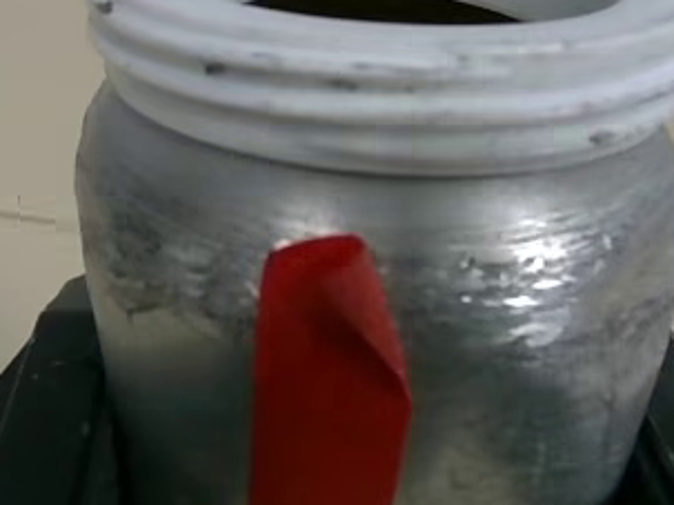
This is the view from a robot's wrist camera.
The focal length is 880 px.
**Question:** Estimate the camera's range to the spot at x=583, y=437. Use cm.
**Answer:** I'd say 6.2 centimetres.

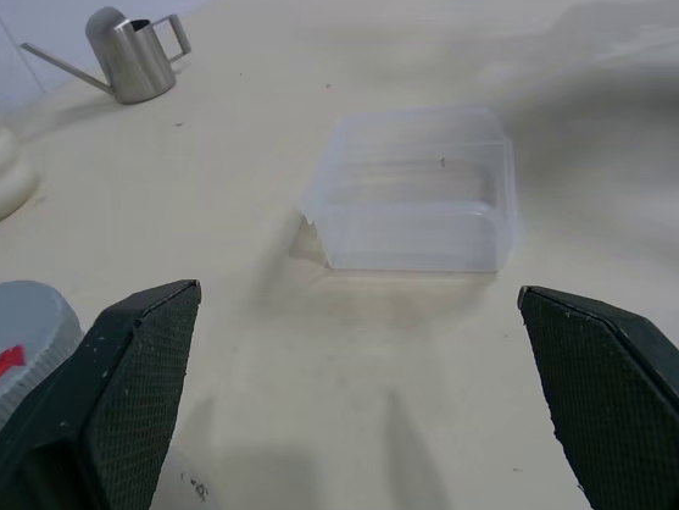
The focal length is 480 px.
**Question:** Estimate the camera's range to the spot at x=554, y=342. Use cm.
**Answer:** I'd say 8.9 centimetres.

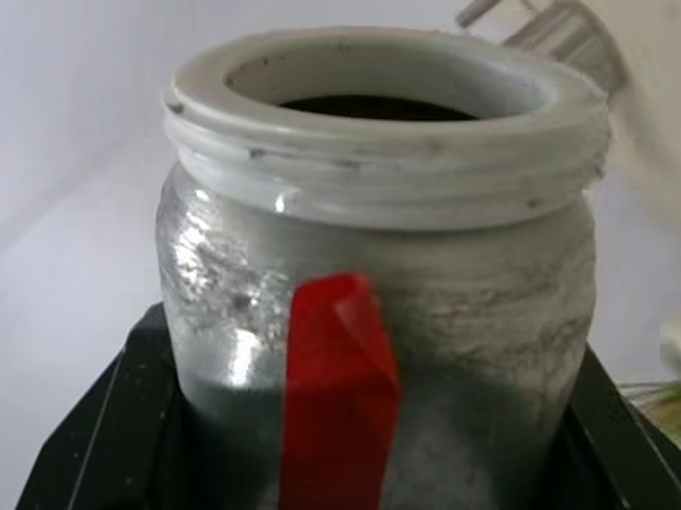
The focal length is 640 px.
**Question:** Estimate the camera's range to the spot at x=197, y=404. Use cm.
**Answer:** I'd say 6.5 centimetres.

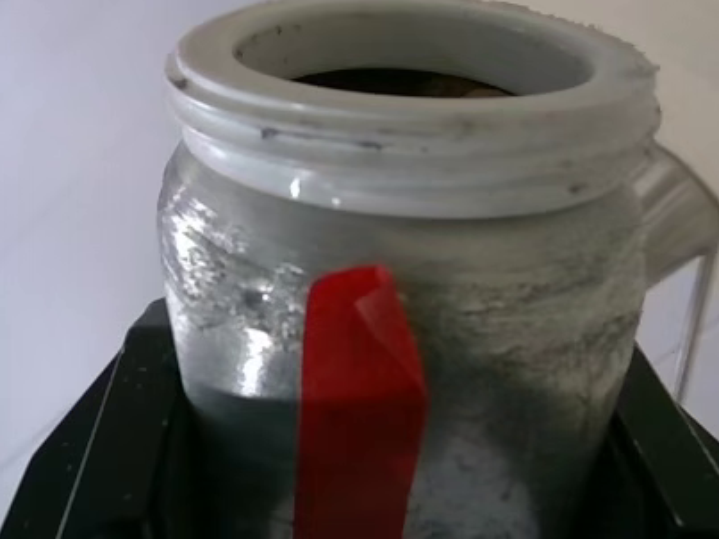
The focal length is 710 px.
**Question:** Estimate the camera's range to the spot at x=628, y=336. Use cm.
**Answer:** I'd say 6.5 centimetres.

